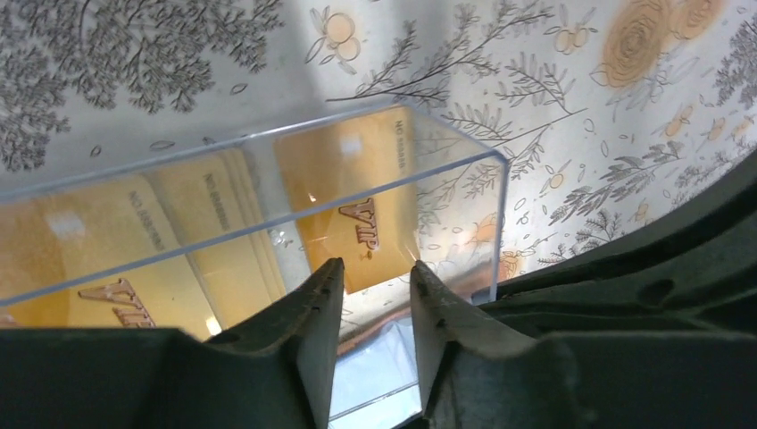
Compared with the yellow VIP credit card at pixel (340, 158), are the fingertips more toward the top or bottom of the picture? bottom
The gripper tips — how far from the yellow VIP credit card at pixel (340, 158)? 4.5 centimetres
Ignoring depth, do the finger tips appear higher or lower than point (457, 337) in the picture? higher
